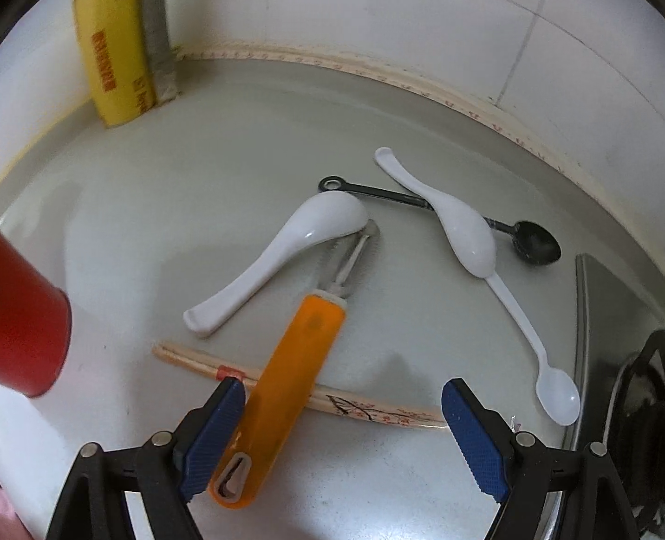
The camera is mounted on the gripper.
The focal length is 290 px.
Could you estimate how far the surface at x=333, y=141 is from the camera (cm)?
25.3
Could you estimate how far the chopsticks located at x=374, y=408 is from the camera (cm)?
12.9
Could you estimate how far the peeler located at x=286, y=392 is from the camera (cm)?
11.5
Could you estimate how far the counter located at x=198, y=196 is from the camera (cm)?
20.1
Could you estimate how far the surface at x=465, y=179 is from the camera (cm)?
24.3
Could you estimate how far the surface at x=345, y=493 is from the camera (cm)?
10.5
